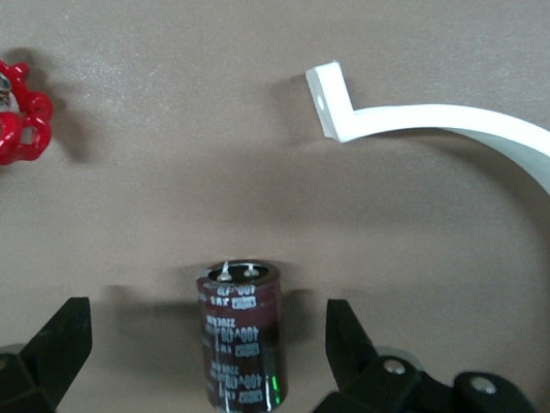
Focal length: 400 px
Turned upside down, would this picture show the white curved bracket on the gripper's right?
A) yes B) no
B) no
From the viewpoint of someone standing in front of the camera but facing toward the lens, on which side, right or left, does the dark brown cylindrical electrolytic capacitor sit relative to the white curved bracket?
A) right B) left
A) right
